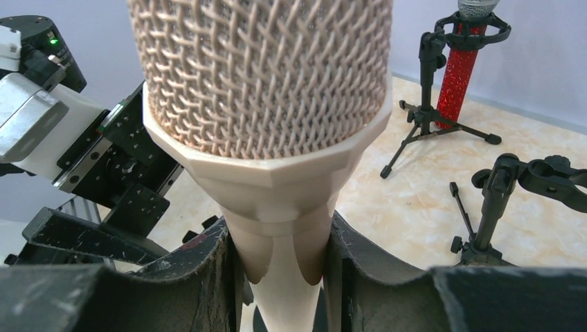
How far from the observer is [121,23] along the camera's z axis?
62.9 centimetres

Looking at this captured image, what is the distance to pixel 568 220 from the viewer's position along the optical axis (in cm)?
38.2

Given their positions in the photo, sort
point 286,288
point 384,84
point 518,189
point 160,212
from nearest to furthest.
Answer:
1. point 384,84
2. point 286,288
3. point 160,212
4. point 518,189

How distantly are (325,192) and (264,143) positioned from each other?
0.076ft

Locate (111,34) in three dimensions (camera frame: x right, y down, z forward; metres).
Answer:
(-0.386, -0.282, 0.626)

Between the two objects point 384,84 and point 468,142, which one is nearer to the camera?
point 384,84

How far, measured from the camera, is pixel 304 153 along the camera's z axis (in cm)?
6.5

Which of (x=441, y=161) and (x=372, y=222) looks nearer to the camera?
(x=372, y=222)

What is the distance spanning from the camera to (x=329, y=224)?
10.1 centimetres

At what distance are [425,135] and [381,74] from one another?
19.78 inches

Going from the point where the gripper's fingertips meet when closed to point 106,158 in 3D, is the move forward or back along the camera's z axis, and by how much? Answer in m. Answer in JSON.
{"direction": "forward", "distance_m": 0.073}

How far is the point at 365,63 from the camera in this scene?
2.44 inches

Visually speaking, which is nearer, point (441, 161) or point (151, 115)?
point (151, 115)

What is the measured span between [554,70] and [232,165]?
60.7cm

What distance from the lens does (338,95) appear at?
6.1cm

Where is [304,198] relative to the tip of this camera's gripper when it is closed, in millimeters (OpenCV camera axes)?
(7, -13, -75)

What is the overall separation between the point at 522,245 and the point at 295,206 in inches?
16.83

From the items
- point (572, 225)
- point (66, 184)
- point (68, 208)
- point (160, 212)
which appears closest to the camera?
point (66, 184)

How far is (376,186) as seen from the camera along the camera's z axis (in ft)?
1.649

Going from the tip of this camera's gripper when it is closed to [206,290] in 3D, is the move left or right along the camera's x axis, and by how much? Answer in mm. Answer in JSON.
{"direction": "left", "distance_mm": 17}

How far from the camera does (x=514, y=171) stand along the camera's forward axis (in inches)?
9.44

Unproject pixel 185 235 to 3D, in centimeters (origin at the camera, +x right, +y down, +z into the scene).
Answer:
(-20.1, 12.5, 55.2)

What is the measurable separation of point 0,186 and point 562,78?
1.067m

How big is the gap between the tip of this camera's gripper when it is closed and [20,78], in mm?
151

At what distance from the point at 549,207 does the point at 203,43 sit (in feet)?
1.659

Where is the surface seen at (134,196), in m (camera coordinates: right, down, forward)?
(-0.130, 0.023, 0.243)

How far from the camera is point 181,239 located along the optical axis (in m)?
0.547
